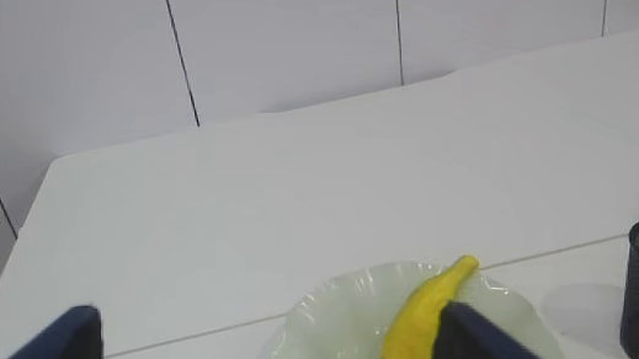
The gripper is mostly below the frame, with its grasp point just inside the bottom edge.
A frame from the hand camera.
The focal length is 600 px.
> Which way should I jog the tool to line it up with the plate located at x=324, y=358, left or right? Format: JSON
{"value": "right"}
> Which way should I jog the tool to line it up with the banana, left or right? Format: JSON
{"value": "right"}
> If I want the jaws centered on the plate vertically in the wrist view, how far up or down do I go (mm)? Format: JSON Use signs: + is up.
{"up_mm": -255}
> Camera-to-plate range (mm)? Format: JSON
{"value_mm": 526}
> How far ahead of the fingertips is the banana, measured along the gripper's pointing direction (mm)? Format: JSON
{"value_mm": 303}
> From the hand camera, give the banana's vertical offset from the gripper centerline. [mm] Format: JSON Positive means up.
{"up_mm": -219}
